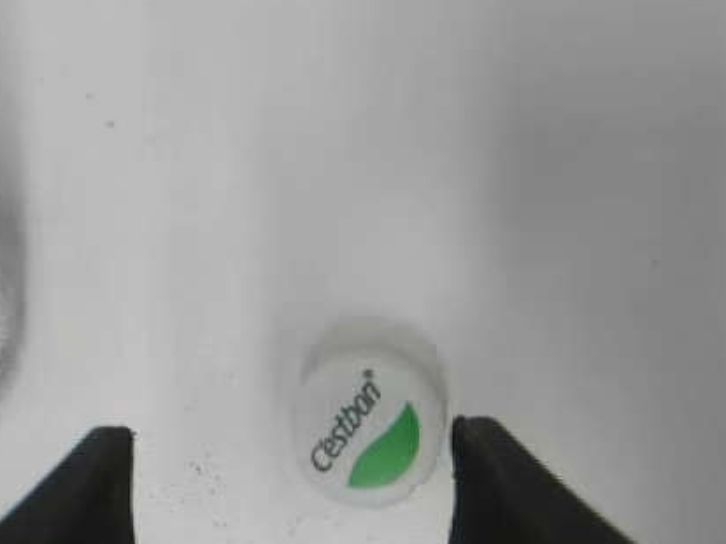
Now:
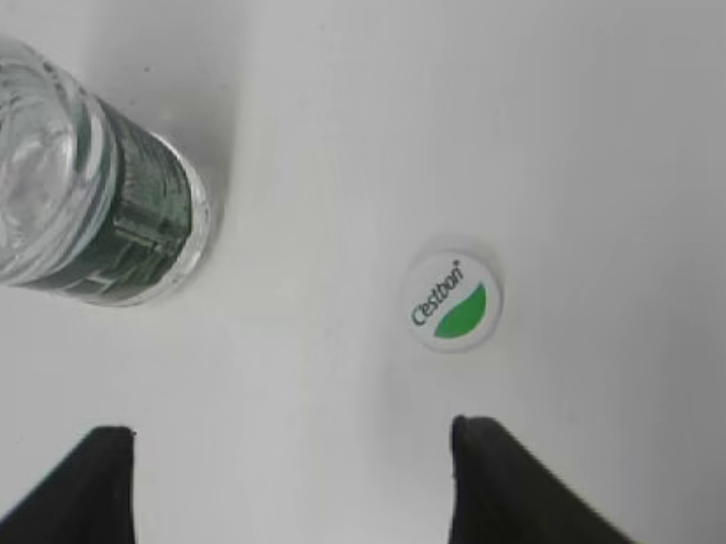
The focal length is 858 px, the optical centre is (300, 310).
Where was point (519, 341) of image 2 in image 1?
hidden
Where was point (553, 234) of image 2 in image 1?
[511, 304]
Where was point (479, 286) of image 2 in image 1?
[406, 408]
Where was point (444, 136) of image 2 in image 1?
[332, 163]
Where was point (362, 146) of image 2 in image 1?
[212, 188]
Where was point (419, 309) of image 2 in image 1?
[321, 448]
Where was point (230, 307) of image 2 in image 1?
[55, 442]
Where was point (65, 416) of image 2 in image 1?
out of view
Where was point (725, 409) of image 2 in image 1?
out of view
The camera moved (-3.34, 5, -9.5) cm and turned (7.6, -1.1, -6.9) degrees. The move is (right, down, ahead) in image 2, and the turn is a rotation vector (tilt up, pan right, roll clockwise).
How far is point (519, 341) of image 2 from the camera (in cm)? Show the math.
In image 1: hidden, so can't triangulate
Depth by eye ≈ 26.5 cm
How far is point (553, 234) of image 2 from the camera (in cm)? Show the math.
In image 1: (511, 304)
Lens distortion: small
Without the rotation = (511, 304) rotated by (-7.6, 1.1, 6.9) degrees = (523, 445)
Disparity in y = 445 − 234 = 211 px
Pixels from centre = 445 − 310 = 135 px
Depth = (focal length × move down − pixels from centre × move ahead) / disparity = (858 × 5 − 135 × (-9.5)) / 211 = (4290 − (-1282.5)) / 211 = 5572.5 / 211 = 26.4 cm
